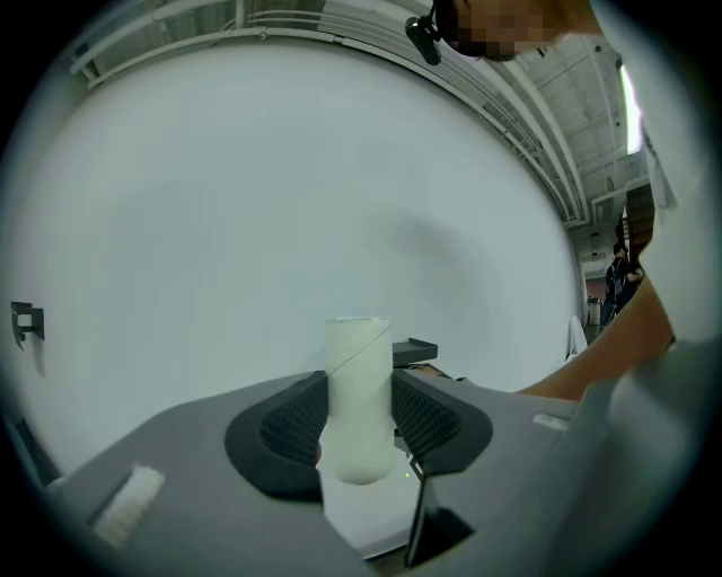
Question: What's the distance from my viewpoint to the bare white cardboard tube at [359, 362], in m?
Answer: 0.101 m

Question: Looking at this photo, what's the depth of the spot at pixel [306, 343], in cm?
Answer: 28.6 cm

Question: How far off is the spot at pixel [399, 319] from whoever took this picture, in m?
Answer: 0.350 m

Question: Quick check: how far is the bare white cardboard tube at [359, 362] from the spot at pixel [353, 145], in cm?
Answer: 48.3 cm

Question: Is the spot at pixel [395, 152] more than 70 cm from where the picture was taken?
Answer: No

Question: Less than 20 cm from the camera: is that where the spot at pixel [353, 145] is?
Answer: No

